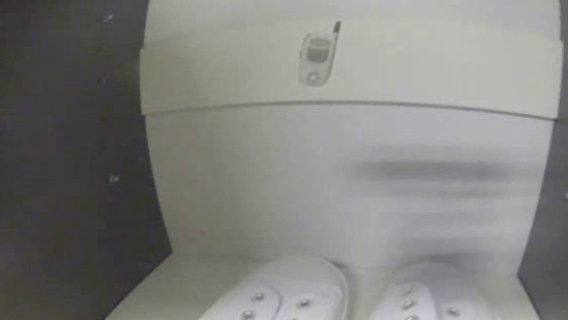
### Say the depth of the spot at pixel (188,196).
Depth: 31.4 cm.

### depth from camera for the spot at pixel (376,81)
About 23.4 cm.

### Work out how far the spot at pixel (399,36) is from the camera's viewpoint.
Roughly 22.1 cm from the viewpoint.

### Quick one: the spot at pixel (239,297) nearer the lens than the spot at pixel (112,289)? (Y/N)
Y.

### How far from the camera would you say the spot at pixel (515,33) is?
Looks like 19.1 cm.

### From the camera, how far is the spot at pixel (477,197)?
22.6 cm from the camera.

